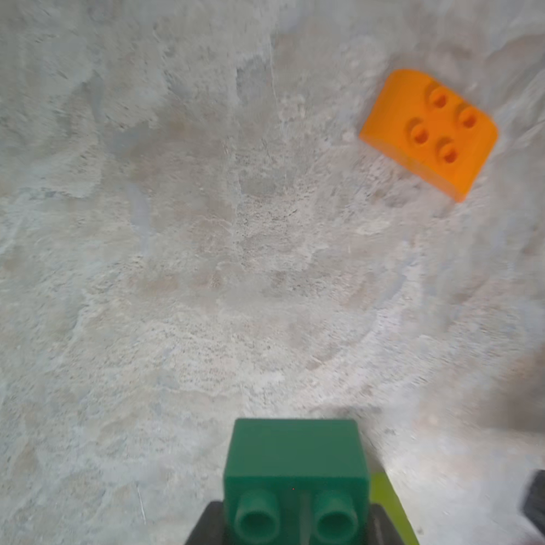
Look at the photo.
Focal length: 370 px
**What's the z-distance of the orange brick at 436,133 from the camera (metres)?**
Around 0.166 m.

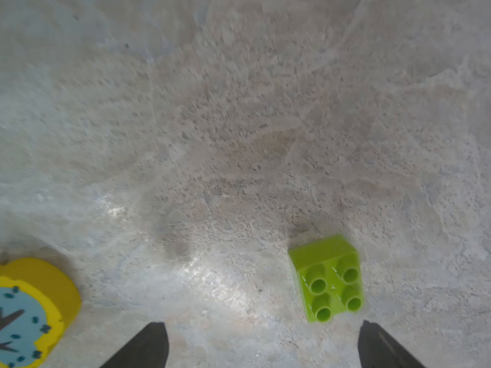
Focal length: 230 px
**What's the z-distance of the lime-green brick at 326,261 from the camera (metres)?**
Around 0.112 m.

